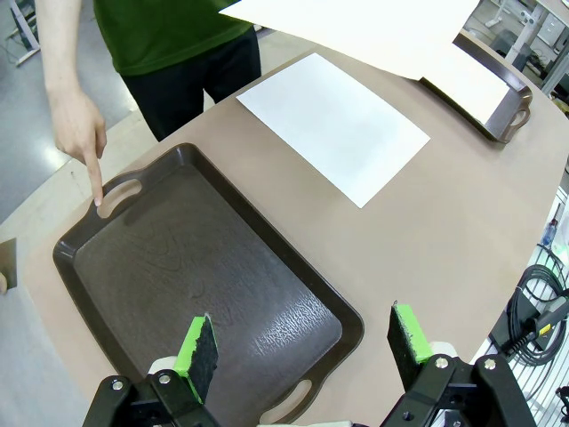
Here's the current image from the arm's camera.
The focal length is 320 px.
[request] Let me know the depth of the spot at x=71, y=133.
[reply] 0.347 metres.
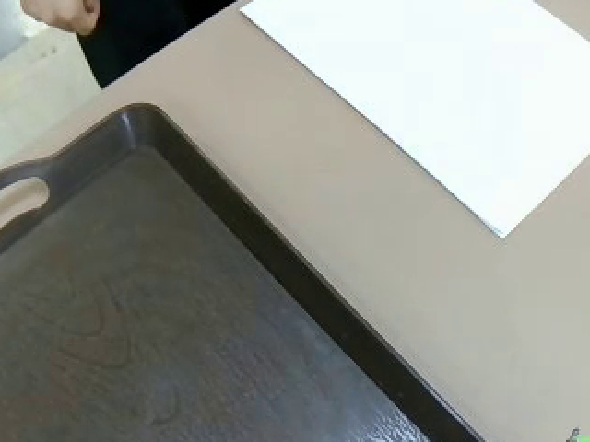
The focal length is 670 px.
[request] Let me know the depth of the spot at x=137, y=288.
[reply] 0.452 metres.
